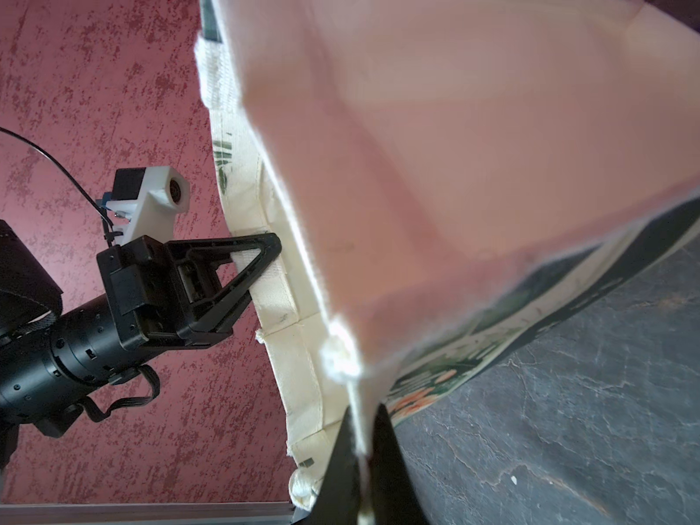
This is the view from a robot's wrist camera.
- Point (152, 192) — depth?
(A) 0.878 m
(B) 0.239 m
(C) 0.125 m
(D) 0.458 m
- (B) 0.239 m
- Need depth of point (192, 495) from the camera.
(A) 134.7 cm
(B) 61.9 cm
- (B) 61.9 cm
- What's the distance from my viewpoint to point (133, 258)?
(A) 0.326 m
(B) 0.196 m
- (B) 0.196 m
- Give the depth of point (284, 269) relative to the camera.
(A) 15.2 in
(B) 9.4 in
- (B) 9.4 in
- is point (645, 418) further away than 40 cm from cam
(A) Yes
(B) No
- (B) No
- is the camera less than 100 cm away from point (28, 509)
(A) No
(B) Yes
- (B) Yes
